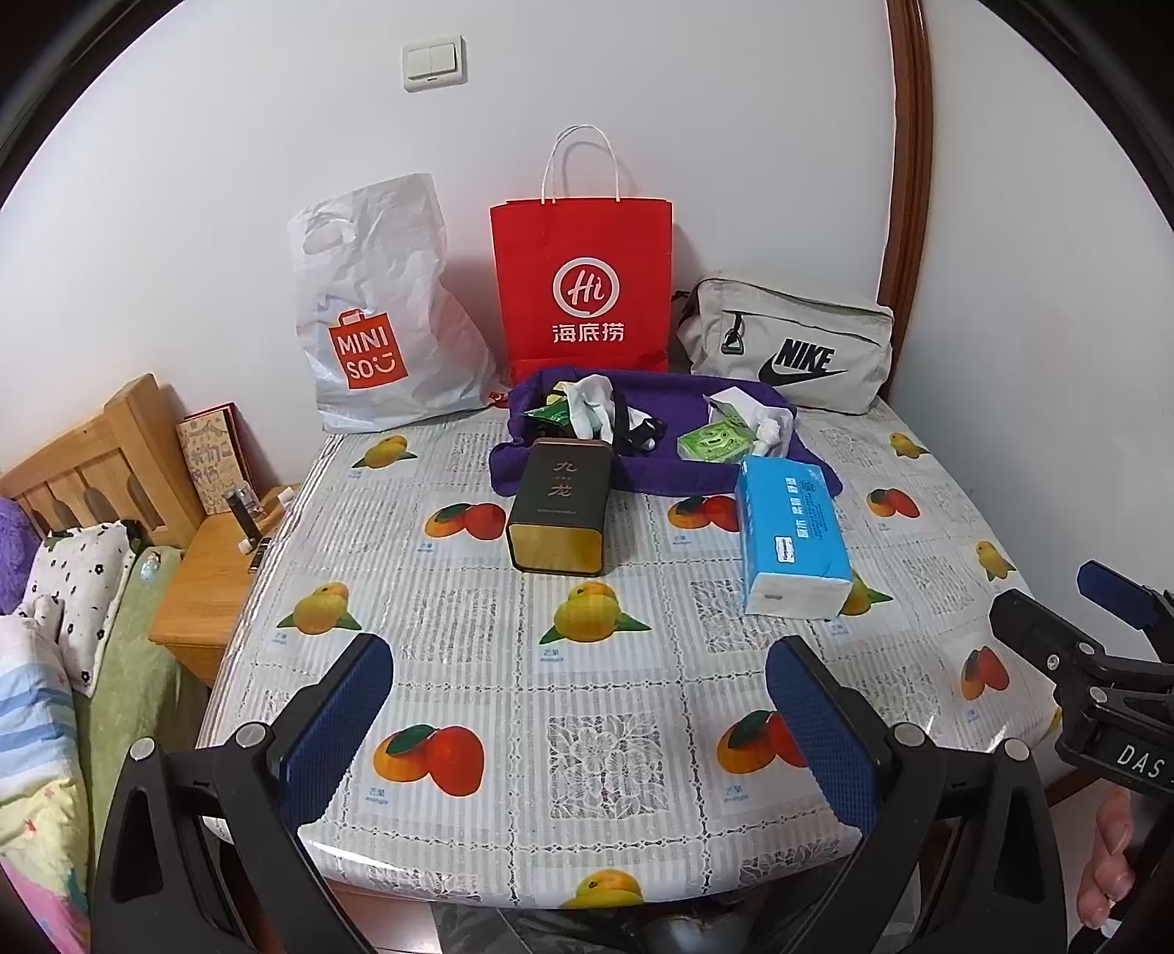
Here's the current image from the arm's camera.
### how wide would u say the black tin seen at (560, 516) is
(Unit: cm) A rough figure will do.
8 cm

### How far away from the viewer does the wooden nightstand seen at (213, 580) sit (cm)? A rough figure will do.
59 cm

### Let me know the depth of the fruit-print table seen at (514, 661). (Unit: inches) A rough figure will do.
13 in

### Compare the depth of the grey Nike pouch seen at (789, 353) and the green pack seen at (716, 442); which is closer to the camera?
The green pack

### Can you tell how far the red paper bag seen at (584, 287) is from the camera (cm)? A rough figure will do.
53 cm

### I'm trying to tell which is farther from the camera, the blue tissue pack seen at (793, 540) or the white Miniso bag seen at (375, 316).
The white Miniso bag

